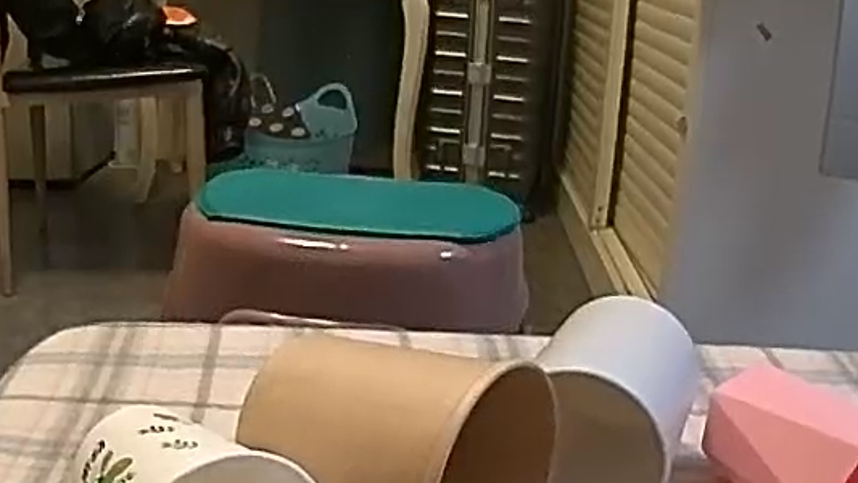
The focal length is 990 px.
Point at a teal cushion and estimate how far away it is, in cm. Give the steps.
Position in the image: (359, 206)
Edges: (202, 192), (518, 218)
Apparent size = sqrt((518 - 202)**2 + (218 - 192)**2) = 317 px
Real size ~ 30.1 cm
Distance = focal length * real size / apparent size = 990 * 30.1 / 317 = 94.0 cm
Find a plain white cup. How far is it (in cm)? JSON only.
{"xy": [610, 408], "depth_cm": 34.2}
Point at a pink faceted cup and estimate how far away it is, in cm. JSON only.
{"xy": [810, 474], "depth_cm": 32.9}
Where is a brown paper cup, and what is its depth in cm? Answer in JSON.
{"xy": [409, 464], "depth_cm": 28.7}
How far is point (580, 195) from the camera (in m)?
2.280
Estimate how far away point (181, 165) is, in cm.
274.5
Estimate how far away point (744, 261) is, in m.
1.325
